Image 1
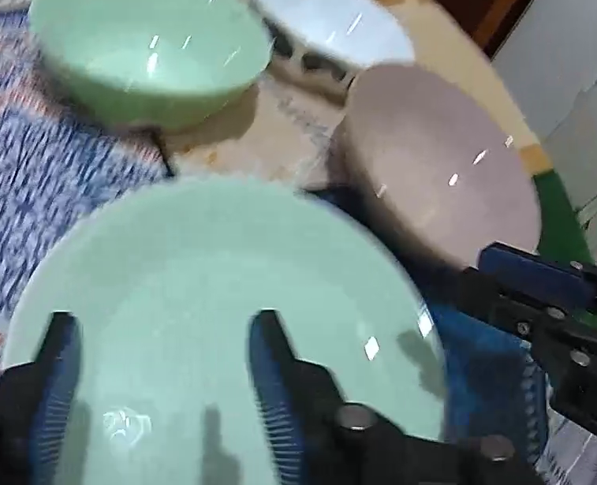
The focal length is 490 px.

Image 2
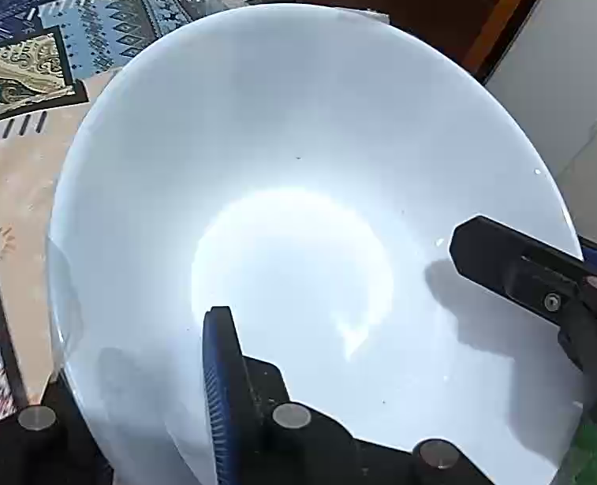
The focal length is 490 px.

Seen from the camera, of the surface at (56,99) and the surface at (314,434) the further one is the surface at (56,99).
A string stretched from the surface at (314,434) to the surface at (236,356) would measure 2.8 centimeters.
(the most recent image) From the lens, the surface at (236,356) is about 9.9 centimeters away.
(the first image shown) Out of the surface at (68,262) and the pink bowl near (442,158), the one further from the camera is the pink bowl near (442,158).
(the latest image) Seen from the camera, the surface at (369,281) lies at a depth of 15.5 centimeters.
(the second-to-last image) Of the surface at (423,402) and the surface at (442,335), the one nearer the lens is the surface at (423,402).
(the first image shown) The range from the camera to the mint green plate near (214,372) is 20.0 centimeters.
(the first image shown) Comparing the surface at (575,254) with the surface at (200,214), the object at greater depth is the surface at (575,254).
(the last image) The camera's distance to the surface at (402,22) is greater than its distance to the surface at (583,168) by 124.6 centimeters.
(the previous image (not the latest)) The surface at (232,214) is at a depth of 22.7 centimeters.
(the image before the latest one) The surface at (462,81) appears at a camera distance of 41.1 centimeters.
